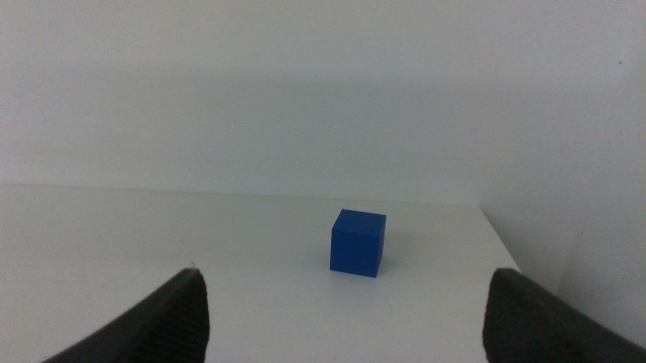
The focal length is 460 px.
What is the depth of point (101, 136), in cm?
64.4
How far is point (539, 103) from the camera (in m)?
0.595
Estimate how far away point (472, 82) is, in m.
0.589
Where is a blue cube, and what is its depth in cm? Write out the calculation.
Pixel: (357, 242)
Edges: (352, 273), (361, 212)
Apparent size = √((361 − 352)² + (273 − 212)²) = 62 px
True size ≈ 6.7 cm
Depth = focal length × true size / apparent size = 460 × 6.7 / 62 = 49.7 cm
